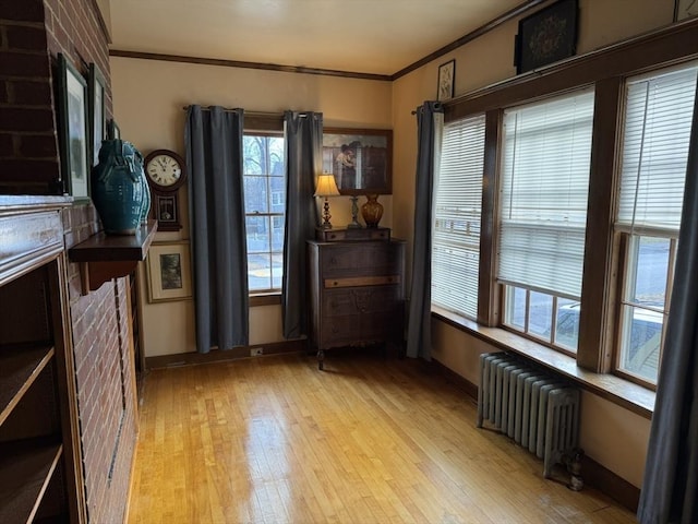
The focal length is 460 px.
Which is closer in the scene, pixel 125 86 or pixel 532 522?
pixel 532 522

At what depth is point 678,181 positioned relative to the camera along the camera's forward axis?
6.68ft

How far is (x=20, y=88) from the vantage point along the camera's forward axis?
1.27 metres

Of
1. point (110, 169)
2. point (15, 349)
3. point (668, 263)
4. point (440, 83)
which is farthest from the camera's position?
point (440, 83)

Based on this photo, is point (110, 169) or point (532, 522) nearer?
point (110, 169)

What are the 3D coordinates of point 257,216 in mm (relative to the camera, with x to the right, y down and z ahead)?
(-828, -411, 4199)

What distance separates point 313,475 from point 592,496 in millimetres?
1440

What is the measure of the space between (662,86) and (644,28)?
0.92 feet

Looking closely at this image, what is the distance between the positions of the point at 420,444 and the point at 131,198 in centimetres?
215

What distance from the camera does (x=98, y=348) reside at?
5.94 ft

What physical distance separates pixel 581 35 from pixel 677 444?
2.01 meters

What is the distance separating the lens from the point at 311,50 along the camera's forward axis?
366cm

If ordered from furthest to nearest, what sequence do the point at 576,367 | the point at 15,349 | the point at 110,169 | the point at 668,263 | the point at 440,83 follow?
the point at 440,83, the point at 576,367, the point at 668,263, the point at 110,169, the point at 15,349

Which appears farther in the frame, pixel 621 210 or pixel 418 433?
pixel 418 433

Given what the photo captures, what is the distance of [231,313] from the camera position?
4.07 metres

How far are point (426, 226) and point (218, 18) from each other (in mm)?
2089

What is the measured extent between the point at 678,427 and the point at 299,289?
9.91ft

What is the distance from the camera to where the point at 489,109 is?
313 centimetres

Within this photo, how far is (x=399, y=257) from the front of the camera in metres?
4.08

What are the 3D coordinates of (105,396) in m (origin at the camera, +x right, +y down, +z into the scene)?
(-1.00, 0.55, 1.89)

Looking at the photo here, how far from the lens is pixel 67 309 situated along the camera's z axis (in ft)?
4.30

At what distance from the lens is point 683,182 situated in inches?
79.4

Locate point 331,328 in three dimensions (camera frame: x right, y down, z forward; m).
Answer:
(-0.15, 0.57, 3.97)
